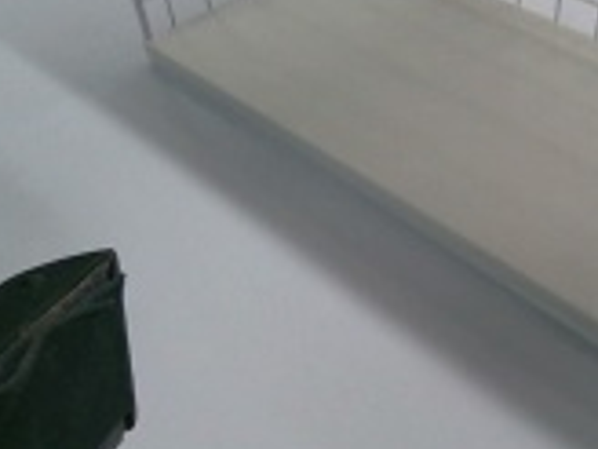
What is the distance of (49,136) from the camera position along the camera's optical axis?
0.410m

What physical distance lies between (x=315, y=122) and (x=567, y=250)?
0.437 ft

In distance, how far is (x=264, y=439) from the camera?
27.5 cm

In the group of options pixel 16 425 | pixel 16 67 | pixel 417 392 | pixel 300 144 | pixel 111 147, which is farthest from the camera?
pixel 16 67

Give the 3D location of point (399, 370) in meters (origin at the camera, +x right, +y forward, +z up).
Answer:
(0.037, 0.285, -0.053)

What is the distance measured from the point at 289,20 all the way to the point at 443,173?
14.7cm

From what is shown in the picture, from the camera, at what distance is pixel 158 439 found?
0.282 m

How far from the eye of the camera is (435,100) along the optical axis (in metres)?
0.368

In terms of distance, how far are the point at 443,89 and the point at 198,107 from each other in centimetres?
12.4

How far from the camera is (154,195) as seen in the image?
0.370 m

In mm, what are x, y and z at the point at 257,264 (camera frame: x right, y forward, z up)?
(-16, 332, -17)

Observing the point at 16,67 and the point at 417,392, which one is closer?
the point at 417,392

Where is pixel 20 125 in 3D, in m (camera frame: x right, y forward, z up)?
(-0.136, 0.419, 0.049)

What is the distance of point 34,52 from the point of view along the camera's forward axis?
0.467 m

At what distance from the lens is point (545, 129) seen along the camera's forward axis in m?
0.345

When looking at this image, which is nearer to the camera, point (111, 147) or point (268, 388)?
point (268, 388)

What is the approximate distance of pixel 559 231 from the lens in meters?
0.301

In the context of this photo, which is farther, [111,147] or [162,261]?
[111,147]

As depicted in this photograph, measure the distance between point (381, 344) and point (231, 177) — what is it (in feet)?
0.390

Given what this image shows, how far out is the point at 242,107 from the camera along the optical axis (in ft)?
1.273

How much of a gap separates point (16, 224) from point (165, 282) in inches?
3.21

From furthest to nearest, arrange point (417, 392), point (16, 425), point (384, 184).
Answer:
point (384, 184) → point (417, 392) → point (16, 425)
